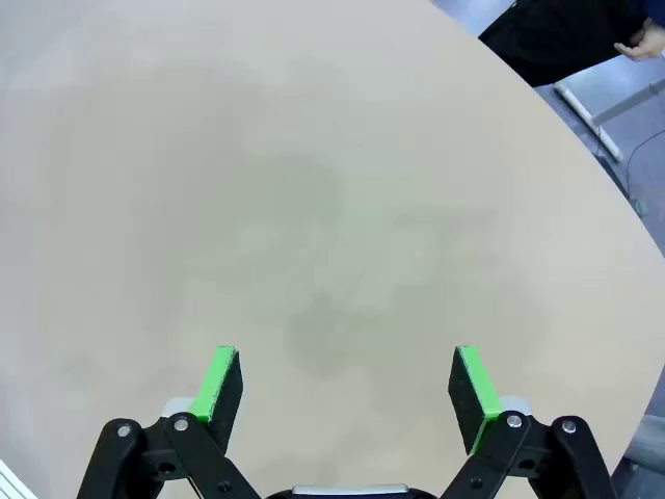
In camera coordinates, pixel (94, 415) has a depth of 22 cm.
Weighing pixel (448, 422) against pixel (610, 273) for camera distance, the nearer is pixel (448, 422).
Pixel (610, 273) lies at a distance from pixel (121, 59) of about 51 cm.
